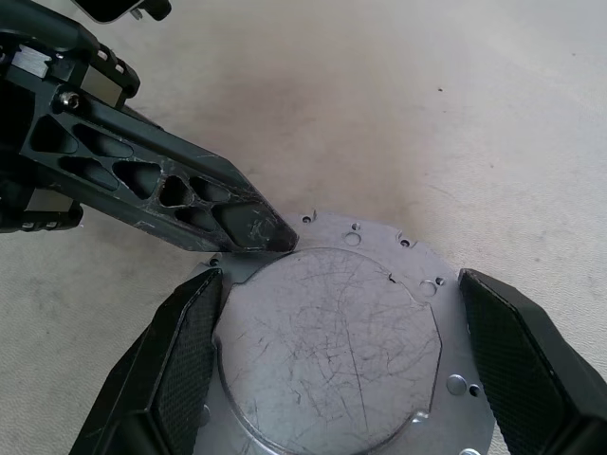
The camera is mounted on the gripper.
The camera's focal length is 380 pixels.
depth to point (x=97, y=55) (inches): 4
viewer distance to point (x=441, y=58) (inches): 8
farther from lens, point (x=602, y=292) or point (x=274, y=358): point (x=602, y=292)
point (x=129, y=121) depth from viewpoint (inches): 3
